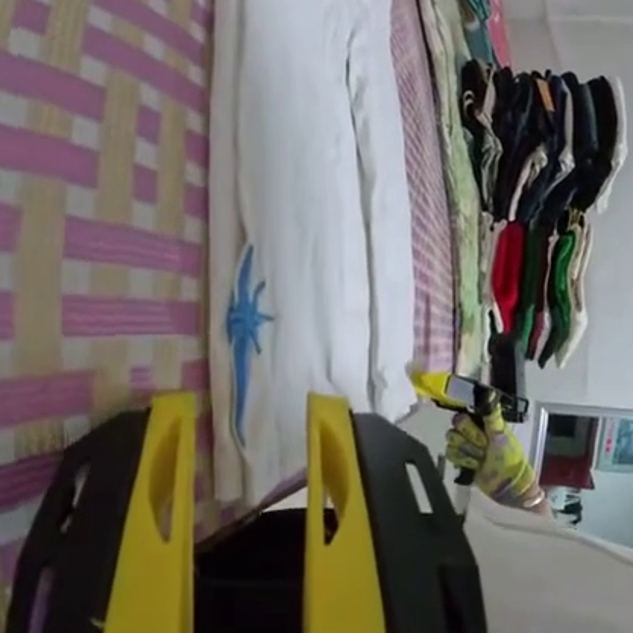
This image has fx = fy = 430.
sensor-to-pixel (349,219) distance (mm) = 310
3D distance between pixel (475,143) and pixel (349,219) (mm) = 786
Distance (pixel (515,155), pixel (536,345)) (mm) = 443
